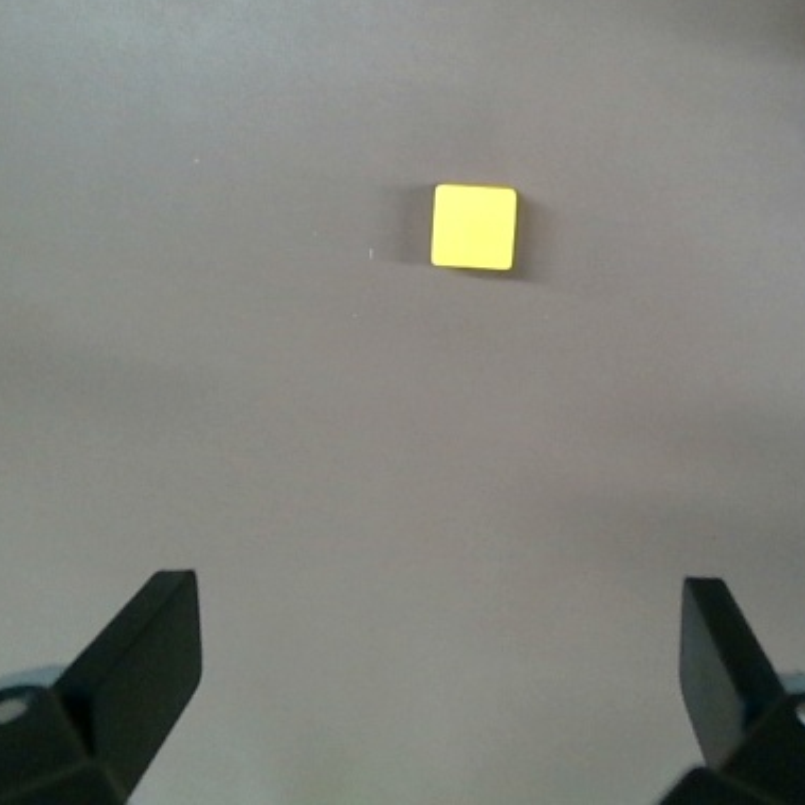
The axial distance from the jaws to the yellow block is 35.1 centimetres.
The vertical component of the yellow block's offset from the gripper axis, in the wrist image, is 7.0 centimetres up.
